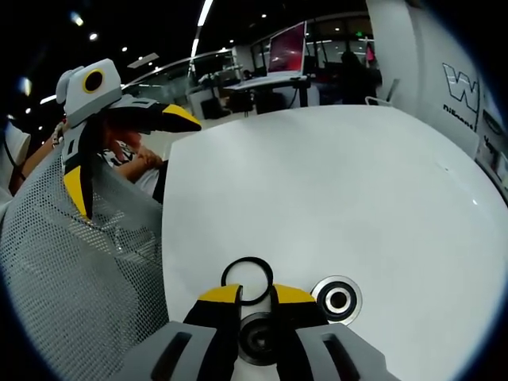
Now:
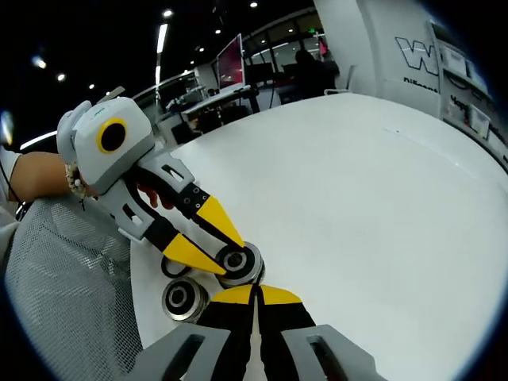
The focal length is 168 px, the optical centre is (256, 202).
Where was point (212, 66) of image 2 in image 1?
[251, 48]
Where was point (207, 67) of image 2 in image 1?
[246, 49]
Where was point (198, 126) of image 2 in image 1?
[228, 104]
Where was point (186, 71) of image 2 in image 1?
[223, 48]
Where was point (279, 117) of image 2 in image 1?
[335, 118]
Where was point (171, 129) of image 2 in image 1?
[201, 103]
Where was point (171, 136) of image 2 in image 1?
[199, 109]
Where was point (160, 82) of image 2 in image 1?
[196, 56]
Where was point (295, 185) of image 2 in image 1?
[374, 211]
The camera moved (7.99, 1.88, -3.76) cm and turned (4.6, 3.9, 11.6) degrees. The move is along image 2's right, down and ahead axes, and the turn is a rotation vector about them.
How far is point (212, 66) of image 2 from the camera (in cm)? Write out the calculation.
In image 1: (251, 48)
Lens distortion: too large to triangulate
Depth by eye: about 351.1 cm
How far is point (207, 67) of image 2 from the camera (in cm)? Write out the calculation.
In image 1: (246, 49)
Lens distortion: too large to triangulate
Depth by eye: about 350.2 cm
